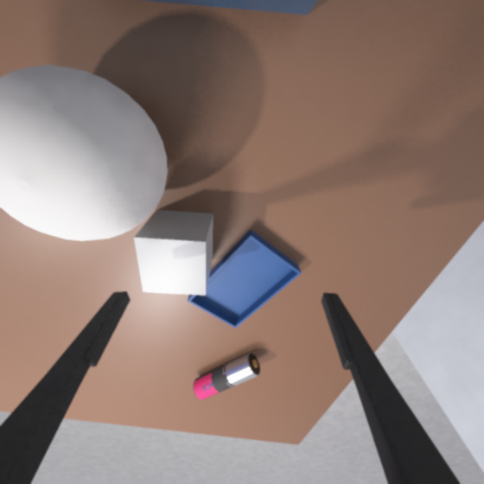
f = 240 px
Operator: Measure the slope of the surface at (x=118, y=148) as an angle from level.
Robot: 51 deg
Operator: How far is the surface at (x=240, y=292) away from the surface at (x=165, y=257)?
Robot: 80 mm
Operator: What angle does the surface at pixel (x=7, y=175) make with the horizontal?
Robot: 10 deg
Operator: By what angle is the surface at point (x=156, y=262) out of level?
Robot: 0 deg
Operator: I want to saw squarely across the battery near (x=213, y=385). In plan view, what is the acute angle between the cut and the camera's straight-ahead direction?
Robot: 38 deg
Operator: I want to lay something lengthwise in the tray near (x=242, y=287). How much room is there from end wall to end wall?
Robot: 73 mm
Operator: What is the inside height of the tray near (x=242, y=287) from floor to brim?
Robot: 8 mm
